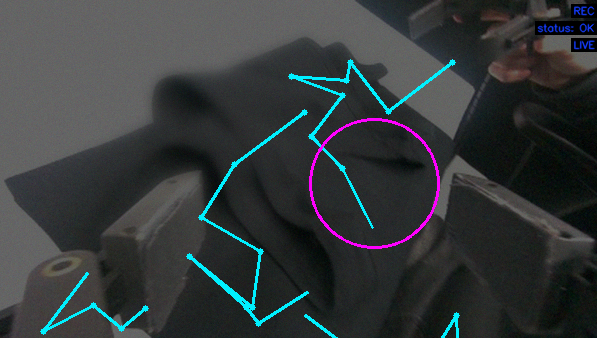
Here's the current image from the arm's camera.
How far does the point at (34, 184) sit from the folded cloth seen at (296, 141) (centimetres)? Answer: about 17.6 cm
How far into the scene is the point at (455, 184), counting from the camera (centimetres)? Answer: about 9.0 cm
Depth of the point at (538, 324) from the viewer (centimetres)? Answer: about 6.7 cm
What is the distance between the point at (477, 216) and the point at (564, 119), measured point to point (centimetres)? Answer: about 40.0 cm
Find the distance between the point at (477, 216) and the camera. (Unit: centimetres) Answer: about 8.2 cm
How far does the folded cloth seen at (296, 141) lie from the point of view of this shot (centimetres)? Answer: about 26.5 cm
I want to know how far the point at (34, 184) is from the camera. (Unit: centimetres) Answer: about 15.2 cm
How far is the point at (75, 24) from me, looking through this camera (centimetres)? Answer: about 25.0 cm
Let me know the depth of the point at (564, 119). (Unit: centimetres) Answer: about 36.5 cm
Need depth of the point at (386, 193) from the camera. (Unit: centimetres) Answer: about 28.0 cm
